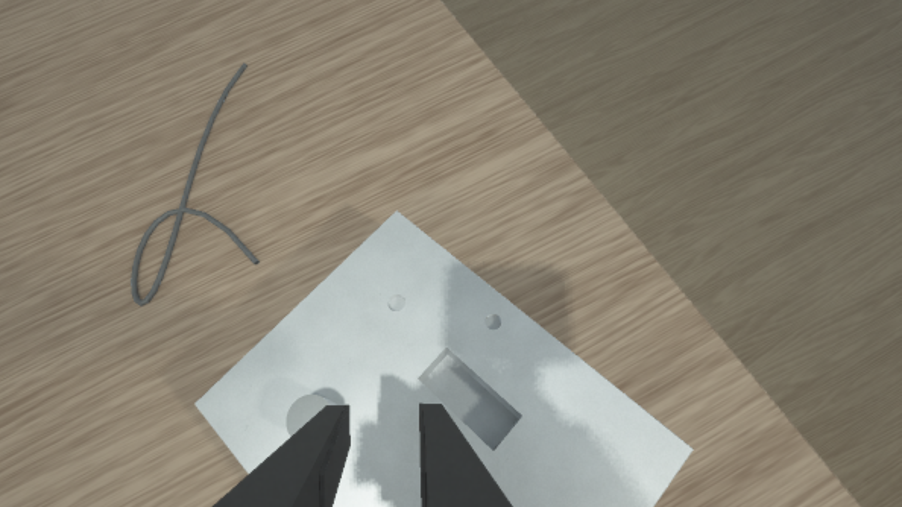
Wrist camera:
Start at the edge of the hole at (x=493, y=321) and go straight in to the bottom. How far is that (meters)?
0.003 m.

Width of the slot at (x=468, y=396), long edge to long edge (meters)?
0.019 m.

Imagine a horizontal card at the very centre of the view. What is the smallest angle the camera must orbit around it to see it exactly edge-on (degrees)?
66 deg.

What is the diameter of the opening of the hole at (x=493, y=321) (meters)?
0.008 m.

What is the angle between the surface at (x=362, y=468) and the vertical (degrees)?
90 deg.

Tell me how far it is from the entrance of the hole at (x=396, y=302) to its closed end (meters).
0.004 m.

